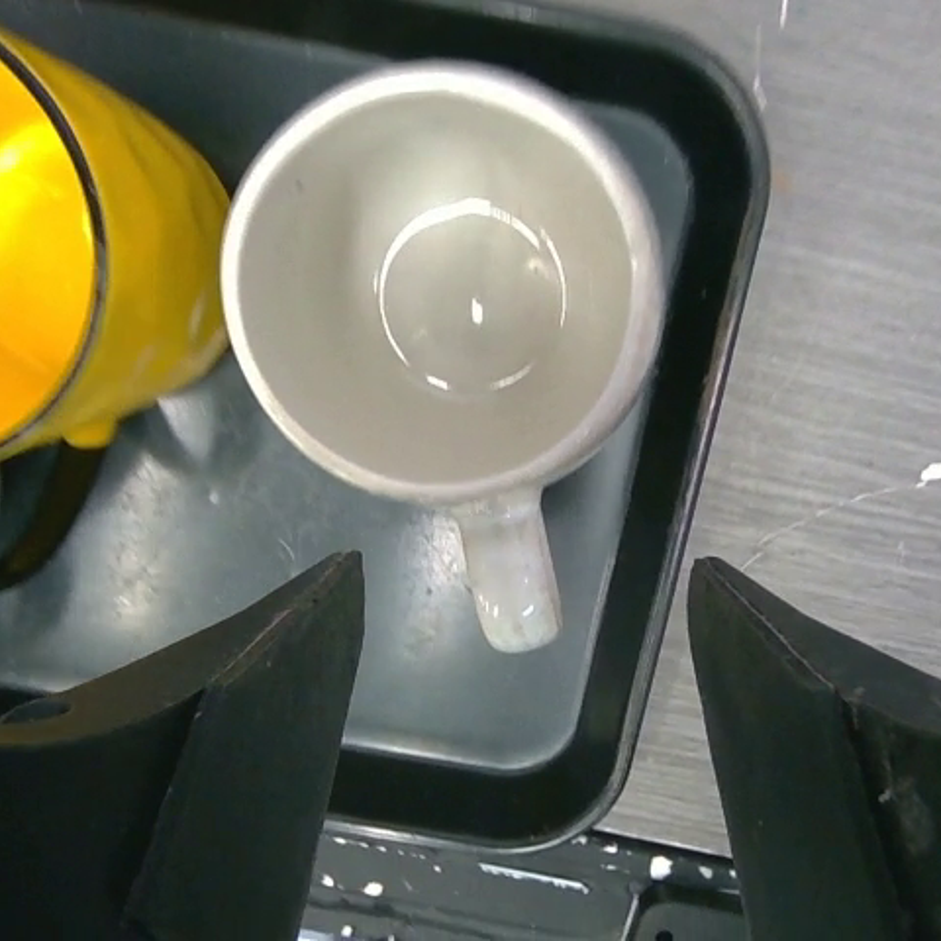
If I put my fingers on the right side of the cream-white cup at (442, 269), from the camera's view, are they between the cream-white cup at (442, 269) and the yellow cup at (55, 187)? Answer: no
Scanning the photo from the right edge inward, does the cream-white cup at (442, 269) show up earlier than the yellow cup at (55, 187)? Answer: yes
